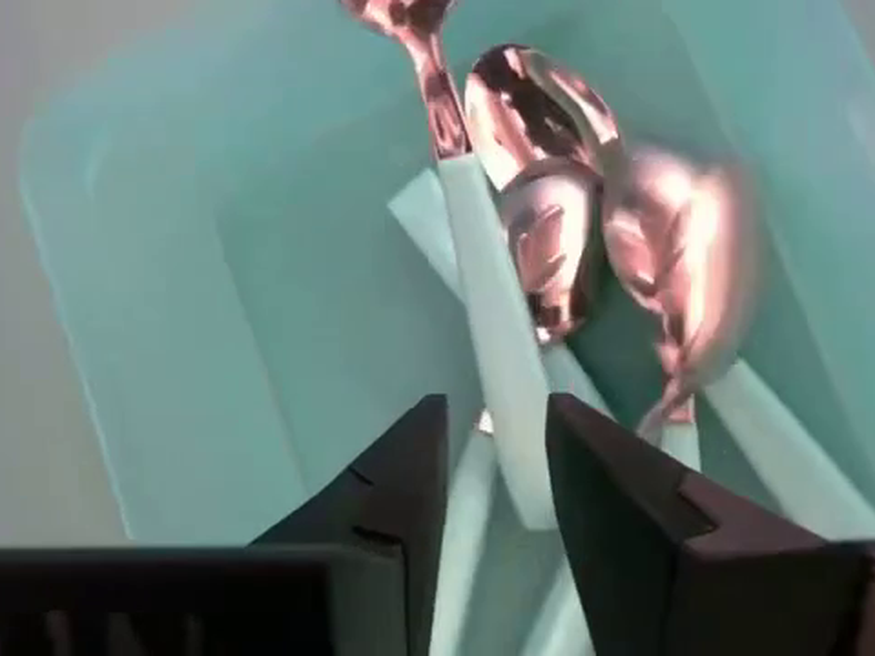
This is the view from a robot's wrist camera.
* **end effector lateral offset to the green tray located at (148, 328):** left 0.13 m
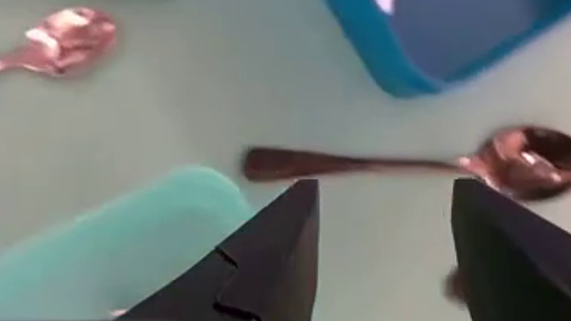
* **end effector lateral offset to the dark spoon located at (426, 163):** right 0.03 m
